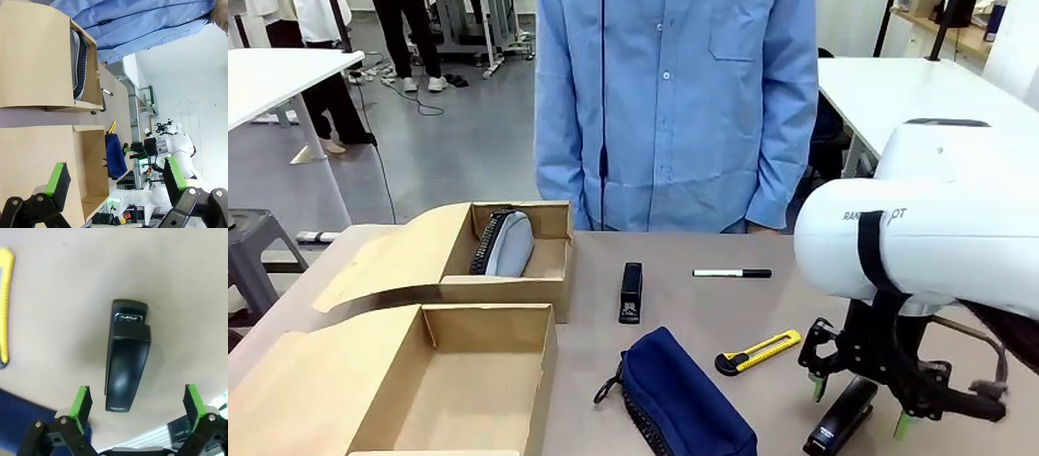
**Question:** Straight-line distance, the black stapler @ (127, 356) to the spot at (68, 390) in centimeters?
**Answer:** ~12.5 cm

**Question:** From the camera's point of view, is the spot at (180, 302) more than 20 cm away?
**Answer:** no

**Question:** Please report the distance between the lens and the spot at (226, 296). Give it in centimeters.
**Answer:** ~14.3 cm

**Question:** What's the straight distance from the spot at (180, 302) over to the spot at (90, 414) in centimeters?
**Answer:** ~19.6 cm

**Question:** What's the range from the camera to the spot at (90, 414) in centimeters?
**Answer:** ~23.6 cm

**Question:** Distance of the spot at (39, 376) relative to the spot at (226, 296) in centimeters?
**Answer:** ~23.5 cm

**Question:** Out of the spot at (39, 376) and the black stapler @ (127, 356), which is closer in?
**Answer:** the black stapler @ (127, 356)

**Question:** depth from camera for the spot at (219, 432)
Give it in centimeters.
**Answer:** ~7.8 cm

